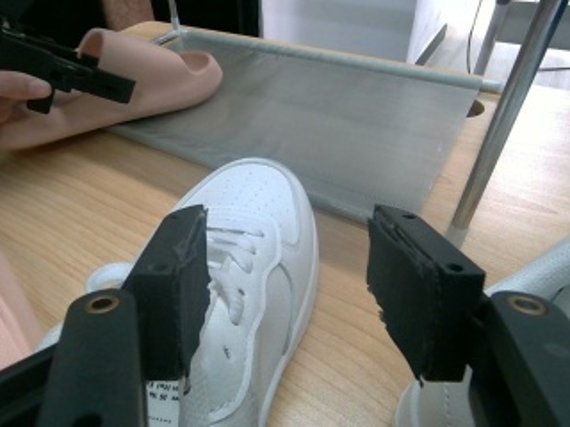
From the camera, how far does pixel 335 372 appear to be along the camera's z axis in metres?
0.208

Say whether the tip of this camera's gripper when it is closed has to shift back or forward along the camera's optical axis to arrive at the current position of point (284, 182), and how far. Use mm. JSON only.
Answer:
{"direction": "forward", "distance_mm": 122}

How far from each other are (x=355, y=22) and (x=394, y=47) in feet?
0.655

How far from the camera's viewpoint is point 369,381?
204 millimetres

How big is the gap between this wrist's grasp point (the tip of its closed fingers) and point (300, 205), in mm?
114

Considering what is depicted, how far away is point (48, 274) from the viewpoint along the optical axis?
0.255 m

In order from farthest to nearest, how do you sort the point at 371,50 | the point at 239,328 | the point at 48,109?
1. the point at 371,50
2. the point at 48,109
3. the point at 239,328

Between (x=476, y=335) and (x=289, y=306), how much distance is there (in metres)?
0.112

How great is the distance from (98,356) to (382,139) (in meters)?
0.341

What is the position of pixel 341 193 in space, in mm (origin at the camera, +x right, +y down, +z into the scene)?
(43, -16, 308)

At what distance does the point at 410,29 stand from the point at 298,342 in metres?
1.682

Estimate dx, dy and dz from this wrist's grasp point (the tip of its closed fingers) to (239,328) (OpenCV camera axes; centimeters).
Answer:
(-1.5, 3.0, 1.0)

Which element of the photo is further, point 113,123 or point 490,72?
point 490,72

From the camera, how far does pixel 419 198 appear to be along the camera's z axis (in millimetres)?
303

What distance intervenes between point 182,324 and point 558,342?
63 millimetres

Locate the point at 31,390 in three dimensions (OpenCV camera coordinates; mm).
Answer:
(-42, 29, 60)

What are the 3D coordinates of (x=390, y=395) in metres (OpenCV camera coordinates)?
(0.053, 0.092, 0.199)

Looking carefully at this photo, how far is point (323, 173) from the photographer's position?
1.072 feet

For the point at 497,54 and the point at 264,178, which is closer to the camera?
the point at 264,178

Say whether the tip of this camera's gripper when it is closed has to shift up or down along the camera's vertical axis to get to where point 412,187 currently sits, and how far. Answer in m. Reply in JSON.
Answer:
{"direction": "up", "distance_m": 0.027}

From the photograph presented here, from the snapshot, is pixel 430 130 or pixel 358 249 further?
pixel 430 130

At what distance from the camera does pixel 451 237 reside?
25.4 centimetres

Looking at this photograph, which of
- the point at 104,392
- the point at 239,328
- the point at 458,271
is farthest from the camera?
the point at 239,328

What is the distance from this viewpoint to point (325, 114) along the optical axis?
398 mm

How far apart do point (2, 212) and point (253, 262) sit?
0.263 metres

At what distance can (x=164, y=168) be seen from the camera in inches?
13.47

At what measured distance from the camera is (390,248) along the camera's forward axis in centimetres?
9.1
